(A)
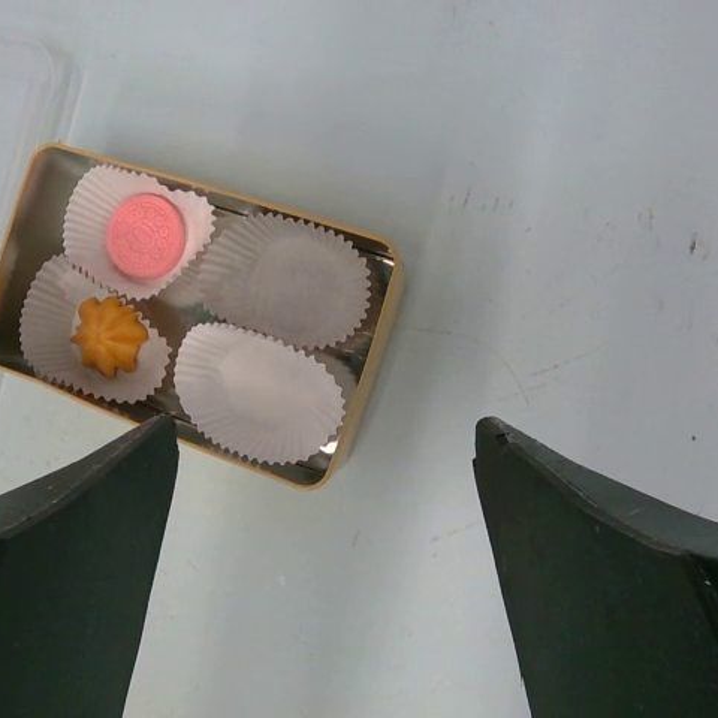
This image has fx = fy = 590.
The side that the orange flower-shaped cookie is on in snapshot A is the left.
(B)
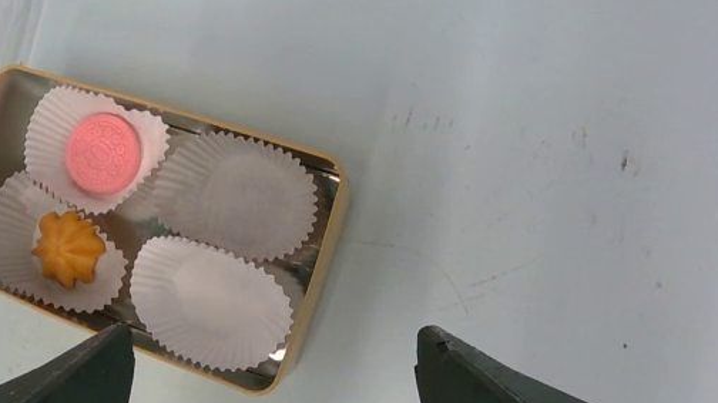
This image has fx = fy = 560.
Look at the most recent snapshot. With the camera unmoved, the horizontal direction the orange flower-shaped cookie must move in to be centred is right.
